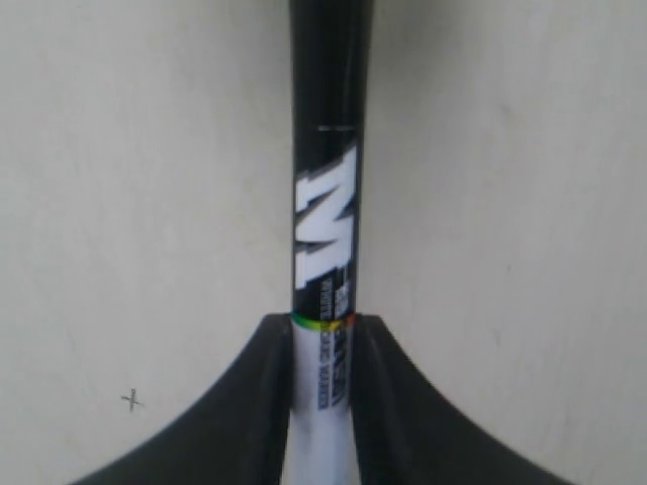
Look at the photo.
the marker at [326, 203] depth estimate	9.4 centimeters
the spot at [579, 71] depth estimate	12.8 centimeters
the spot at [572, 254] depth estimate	14.4 centimeters
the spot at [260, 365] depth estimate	9.0 centimeters
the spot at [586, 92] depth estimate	13.0 centimeters
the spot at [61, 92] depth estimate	14.2 centimeters
